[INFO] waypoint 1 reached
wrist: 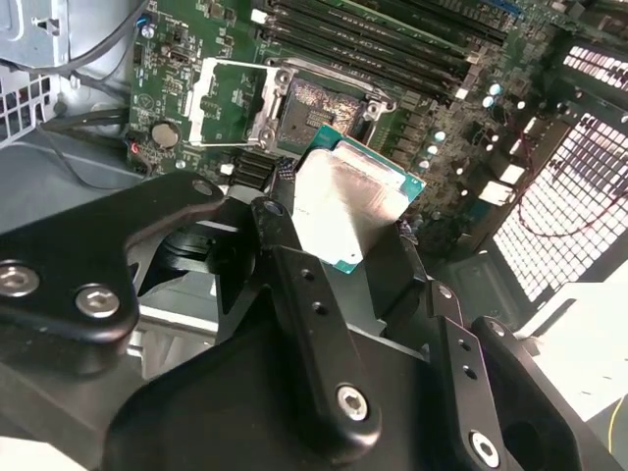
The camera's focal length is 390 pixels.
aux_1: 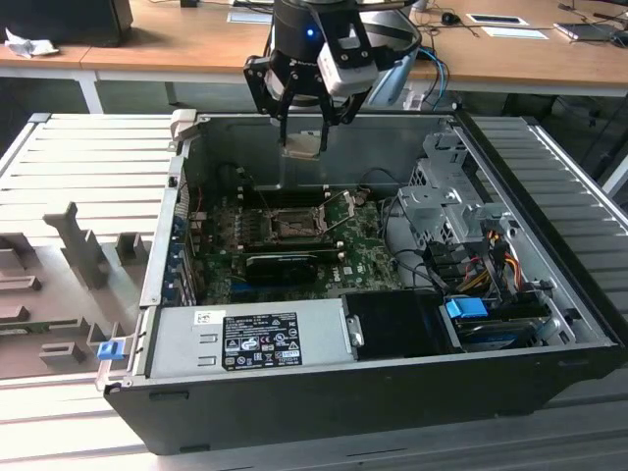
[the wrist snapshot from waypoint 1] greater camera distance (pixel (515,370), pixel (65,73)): pixel (65,73)
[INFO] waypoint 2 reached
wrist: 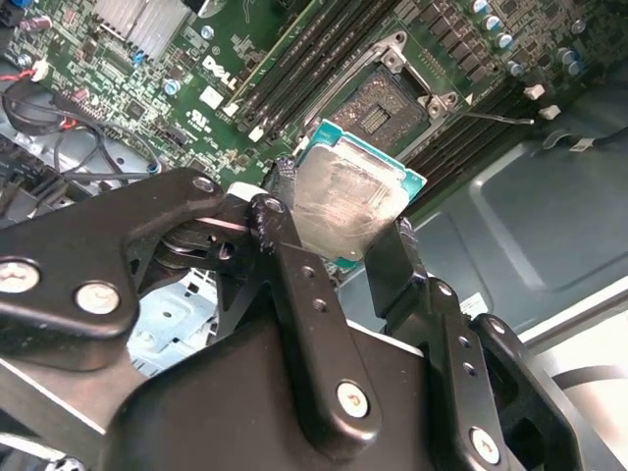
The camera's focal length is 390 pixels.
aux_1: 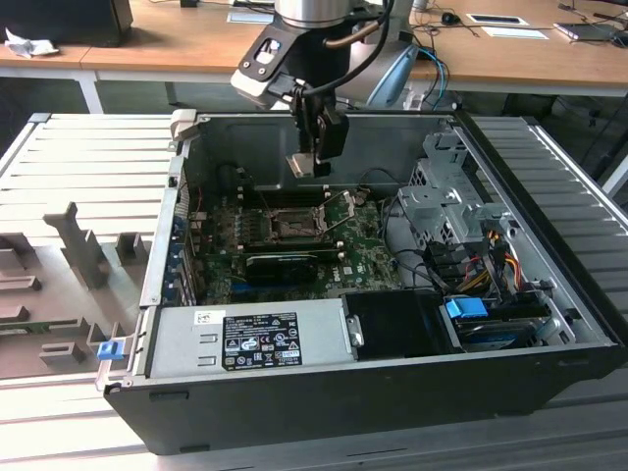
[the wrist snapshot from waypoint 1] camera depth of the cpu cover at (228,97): 29.5 cm
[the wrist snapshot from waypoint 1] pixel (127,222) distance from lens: 7.9 cm
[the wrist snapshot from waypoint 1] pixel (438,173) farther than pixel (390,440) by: 26.3 cm
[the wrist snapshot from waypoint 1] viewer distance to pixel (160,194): 9.2 cm
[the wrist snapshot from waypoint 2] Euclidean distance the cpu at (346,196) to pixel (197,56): 18.0 cm
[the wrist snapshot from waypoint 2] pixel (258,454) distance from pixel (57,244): 4.7 cm
